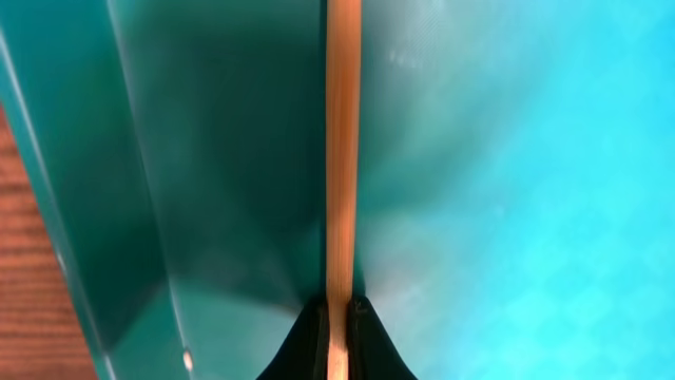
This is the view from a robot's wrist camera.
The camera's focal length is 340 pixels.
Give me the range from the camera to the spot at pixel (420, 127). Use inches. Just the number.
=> 3.2
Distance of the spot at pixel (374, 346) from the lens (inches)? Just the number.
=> 2.6
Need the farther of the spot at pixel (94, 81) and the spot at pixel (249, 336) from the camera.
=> spot at pixel (249, 336)
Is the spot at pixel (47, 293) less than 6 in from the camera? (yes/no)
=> Yes
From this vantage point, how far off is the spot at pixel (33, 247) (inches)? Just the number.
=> 3.5
